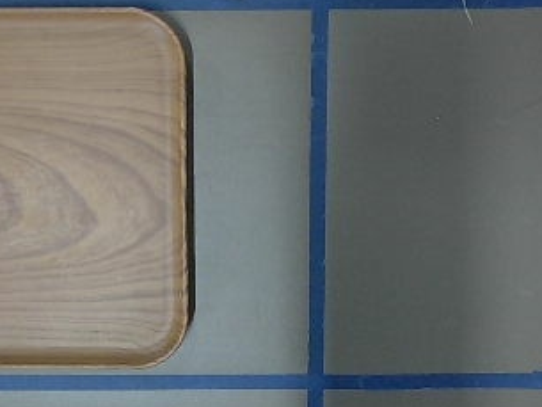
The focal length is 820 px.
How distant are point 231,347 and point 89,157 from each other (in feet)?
0.496

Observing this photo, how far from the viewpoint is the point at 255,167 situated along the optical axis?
1.672 feet

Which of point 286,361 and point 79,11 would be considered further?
point 286,361

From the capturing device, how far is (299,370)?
0.534 meters

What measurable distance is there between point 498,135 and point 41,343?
31.6 cm

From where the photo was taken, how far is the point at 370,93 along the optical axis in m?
0.503

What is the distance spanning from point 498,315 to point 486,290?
1.8 centimetres

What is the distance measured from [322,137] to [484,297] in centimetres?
14.5

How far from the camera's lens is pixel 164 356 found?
1.709 ft

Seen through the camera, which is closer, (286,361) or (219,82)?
(219,82)

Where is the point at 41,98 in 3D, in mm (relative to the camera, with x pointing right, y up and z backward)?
(-140, 64, -498)

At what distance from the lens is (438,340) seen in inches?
20.97

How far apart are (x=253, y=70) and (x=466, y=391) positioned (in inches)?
9.76

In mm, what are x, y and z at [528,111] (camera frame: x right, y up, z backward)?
(158, 57, -506)

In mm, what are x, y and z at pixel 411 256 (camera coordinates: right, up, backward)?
(88, -33, -522)

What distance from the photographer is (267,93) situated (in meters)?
0.501

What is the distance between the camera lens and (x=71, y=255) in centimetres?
51.6

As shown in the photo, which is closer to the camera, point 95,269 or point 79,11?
point 79,11

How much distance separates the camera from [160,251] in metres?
0.516

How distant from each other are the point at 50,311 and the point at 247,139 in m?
0.167

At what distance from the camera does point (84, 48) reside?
493mm
